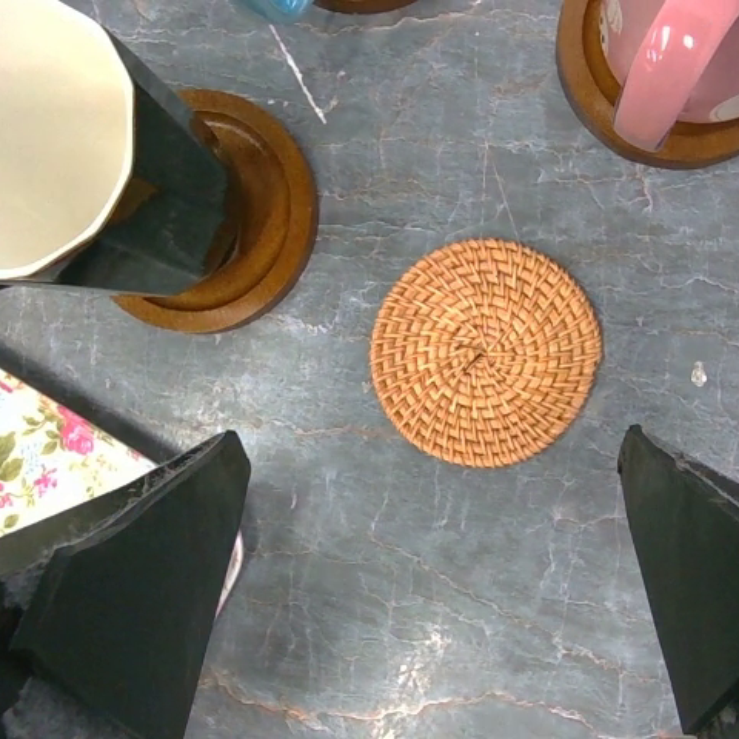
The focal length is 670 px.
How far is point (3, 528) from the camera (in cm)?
30.8
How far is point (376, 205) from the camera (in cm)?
30.0
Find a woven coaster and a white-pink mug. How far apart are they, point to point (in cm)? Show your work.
Woven coaster: pixel (484, 342), depth: about 28.7 cm
White-pink mug: pixel (707, 57), depth: about 17.5 cm
Gap in the image plane: about 8.7 cm
Depth gap = 28.7 - 17.5 = 11.2 cm
Distance = sqrt(gap in the image plane^2 + depth gap^2) = sqrt(8.7^2 + 11.2^2) = 14.2 cm
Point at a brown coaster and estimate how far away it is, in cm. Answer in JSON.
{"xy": [702, 145], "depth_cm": 27.6}
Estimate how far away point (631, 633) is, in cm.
28.4
